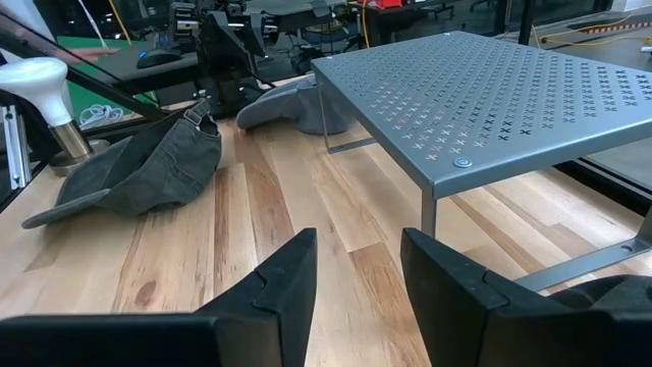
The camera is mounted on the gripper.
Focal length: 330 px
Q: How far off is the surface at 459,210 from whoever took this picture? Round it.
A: 0.36 m
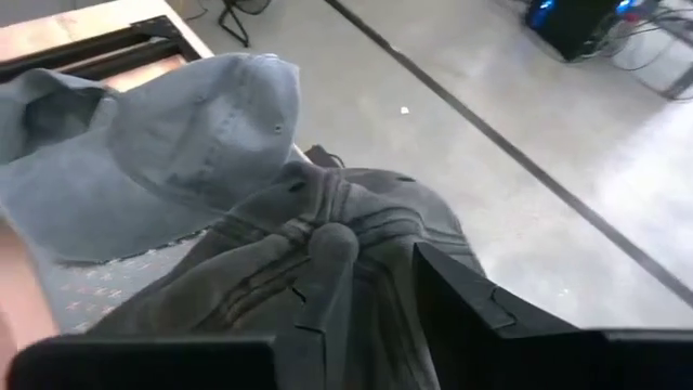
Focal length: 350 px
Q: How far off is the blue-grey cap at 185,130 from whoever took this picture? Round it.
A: 0.23 m
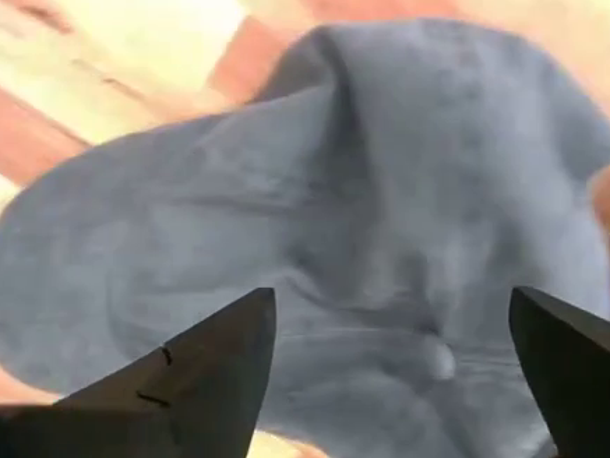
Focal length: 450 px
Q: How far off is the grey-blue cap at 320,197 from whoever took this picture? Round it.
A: 0.16 m
